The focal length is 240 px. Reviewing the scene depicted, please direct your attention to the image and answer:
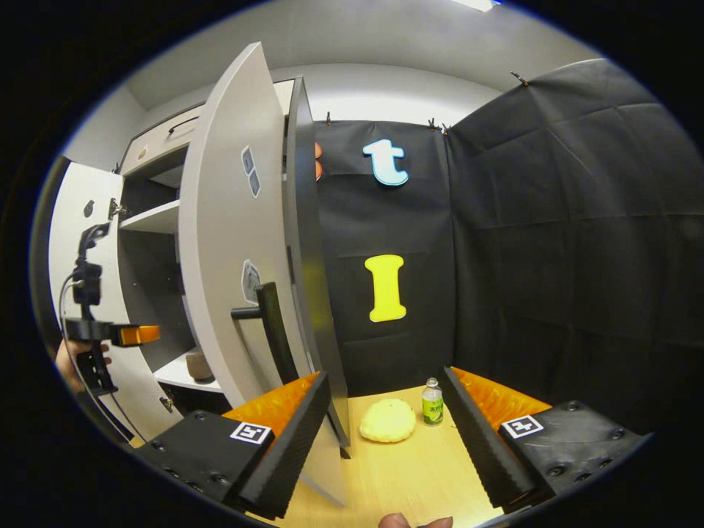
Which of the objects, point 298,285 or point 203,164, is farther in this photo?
point 298,285

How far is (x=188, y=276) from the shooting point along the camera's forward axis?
12.4 centimetres

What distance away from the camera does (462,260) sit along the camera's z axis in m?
1.03

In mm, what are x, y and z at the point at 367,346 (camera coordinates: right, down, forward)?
(66, 434, 1025)

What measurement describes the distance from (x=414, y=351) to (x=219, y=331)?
3.581 ft

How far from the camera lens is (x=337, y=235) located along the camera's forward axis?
1.01m

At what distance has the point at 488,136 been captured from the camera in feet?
2.44

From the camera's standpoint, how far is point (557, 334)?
0.50 meters

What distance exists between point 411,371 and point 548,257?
88.4cm

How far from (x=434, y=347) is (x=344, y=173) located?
1.06 m

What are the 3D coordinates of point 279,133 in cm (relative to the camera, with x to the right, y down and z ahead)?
(-13.4, -25.5, 33.7)

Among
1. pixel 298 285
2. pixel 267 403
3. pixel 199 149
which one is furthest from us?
pixel 298 285

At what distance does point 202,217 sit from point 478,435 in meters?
0.20

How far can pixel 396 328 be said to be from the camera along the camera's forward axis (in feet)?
3.42

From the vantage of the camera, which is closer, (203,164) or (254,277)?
(203,164)

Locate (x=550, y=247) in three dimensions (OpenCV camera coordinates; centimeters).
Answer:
(62.2, -6.6, 54.6)

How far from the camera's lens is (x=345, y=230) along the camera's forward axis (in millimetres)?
1016

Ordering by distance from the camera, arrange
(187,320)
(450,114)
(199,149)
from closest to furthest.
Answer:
(199,149), (187,320), (450,114)

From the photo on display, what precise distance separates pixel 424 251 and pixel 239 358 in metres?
1.01

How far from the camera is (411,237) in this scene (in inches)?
41.32

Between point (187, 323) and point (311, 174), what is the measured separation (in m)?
0.69

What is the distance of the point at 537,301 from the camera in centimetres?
60.2

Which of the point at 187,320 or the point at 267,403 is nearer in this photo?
the point at 267,403
